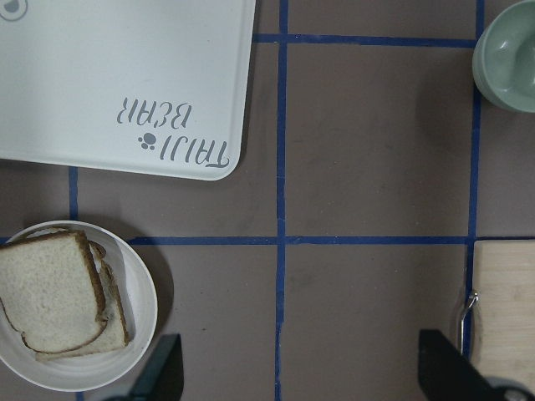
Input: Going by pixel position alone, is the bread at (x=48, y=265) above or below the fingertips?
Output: above
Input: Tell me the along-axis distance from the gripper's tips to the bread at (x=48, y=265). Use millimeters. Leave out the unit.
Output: 255
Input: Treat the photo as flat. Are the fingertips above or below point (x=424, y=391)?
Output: above
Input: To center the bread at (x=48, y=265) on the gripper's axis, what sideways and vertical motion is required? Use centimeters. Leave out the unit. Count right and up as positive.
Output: [-25.0, -4.1]
